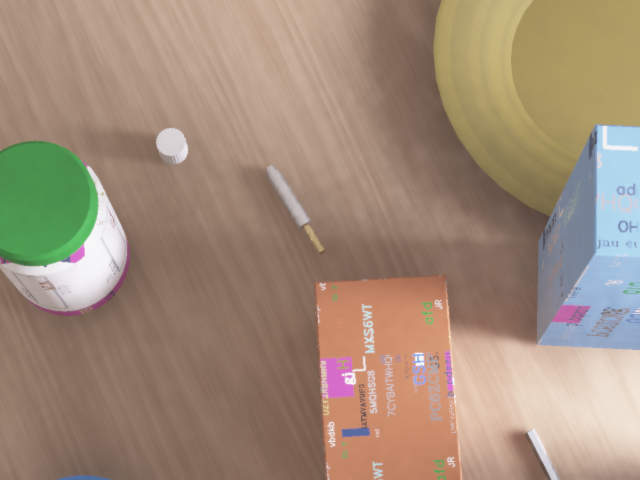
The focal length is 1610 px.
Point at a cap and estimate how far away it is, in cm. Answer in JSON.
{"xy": [172, 146], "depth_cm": 86.8}
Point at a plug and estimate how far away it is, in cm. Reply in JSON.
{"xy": [293, 205], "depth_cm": 86.7}
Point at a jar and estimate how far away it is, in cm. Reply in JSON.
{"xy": [58, 230], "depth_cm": 74.9}
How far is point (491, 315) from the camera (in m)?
0.859
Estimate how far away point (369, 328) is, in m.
0.781
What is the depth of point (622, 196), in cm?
67.0
